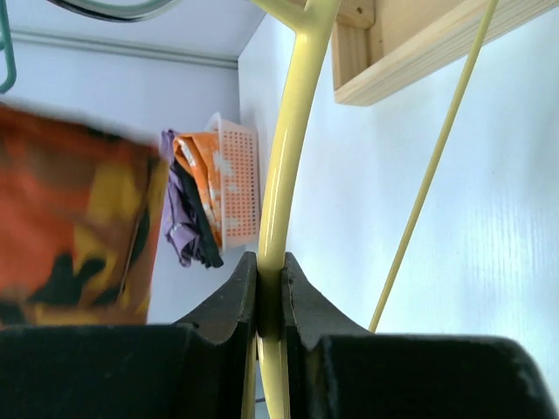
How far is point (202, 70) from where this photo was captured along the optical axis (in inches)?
40.80

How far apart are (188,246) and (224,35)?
0.572 metres

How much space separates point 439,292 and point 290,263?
27.6cm

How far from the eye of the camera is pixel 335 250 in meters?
0.527

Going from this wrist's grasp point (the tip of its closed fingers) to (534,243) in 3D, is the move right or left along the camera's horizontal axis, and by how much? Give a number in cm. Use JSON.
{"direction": "right", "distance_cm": 20.1}

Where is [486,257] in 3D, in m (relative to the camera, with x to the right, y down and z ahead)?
(0.182, 0.040, 0.298)

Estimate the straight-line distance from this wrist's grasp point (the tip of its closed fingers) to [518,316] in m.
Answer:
0.241

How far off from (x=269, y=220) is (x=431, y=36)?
0.886ft

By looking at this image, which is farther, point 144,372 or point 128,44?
point 128,44

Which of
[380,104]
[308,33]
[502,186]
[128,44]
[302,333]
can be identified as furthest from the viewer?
[128,44]

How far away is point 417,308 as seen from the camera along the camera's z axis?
372mm

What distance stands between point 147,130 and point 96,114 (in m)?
0.133

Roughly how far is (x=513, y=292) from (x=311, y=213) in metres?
0.355

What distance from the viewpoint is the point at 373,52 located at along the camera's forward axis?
0.431 m

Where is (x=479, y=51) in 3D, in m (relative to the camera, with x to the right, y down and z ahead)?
(0.178, -0.143, 0.300)

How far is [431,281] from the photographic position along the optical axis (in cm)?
35.5

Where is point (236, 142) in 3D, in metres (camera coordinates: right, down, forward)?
(-0.102, -0.165, 0.811)

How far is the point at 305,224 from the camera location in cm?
62.1

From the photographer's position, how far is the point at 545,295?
255 millimetres

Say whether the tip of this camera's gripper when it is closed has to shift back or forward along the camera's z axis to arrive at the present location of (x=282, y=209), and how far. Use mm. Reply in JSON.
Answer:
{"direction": "back", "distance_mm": 35}

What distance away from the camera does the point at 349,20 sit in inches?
16.46

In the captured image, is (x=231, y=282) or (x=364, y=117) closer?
(x=231, y=282)

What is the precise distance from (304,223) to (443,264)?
0.309 metres

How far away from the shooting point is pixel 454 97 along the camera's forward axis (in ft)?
1.036

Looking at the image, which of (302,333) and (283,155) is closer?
(302,333)

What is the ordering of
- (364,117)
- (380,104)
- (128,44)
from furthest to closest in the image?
(128,44), (364,117), (380,104)

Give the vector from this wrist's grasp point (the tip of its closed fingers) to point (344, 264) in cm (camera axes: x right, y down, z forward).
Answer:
(10.0, 5.7, 35.5)
